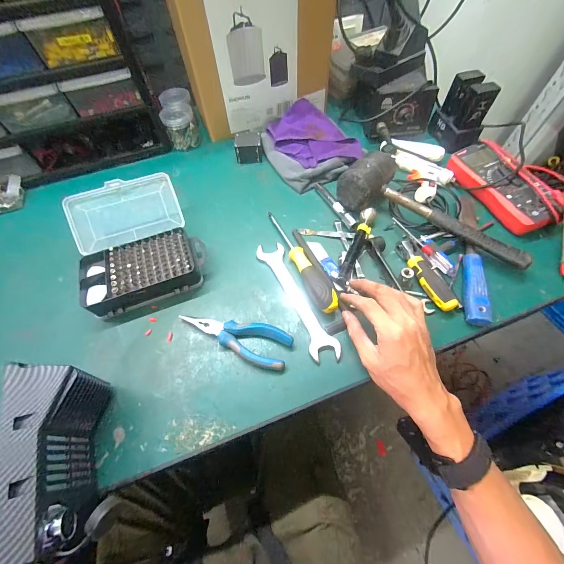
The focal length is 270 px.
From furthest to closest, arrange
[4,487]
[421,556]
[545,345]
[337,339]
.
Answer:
[545,345] > [421,556] > [337,339] > [4,487]

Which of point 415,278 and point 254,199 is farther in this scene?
point 254,199

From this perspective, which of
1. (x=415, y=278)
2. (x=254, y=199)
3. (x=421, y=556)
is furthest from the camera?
(x=421, y=556)

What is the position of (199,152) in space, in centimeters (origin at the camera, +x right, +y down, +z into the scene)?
(-17.3, -27.2, 57.5)

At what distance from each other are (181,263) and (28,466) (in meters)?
0.248

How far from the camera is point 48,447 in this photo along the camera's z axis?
0.243 m

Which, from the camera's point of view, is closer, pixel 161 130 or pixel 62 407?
pixel 62 407

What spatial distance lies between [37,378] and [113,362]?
0.342 feet

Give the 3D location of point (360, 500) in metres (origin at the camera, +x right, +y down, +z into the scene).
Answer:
(0.257, 0.717, 0.896)

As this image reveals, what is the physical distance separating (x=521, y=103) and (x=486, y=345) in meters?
0.936

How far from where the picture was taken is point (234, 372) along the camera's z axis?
348mm

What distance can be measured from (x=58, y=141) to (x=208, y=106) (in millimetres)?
297

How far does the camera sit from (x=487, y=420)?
791mm

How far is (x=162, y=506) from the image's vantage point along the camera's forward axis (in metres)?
0.542

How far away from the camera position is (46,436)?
0.245 meters

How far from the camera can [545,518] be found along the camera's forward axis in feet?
1.940

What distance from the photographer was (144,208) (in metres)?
0.436

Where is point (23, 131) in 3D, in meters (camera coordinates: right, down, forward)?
(-0.461, -0.268, 0.487)

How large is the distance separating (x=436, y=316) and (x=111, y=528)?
2.177 feet

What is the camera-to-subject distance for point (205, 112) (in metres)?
0.543

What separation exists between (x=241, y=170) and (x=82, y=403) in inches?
17.85

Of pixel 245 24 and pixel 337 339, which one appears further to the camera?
pixel 245 24

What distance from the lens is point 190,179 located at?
527mm
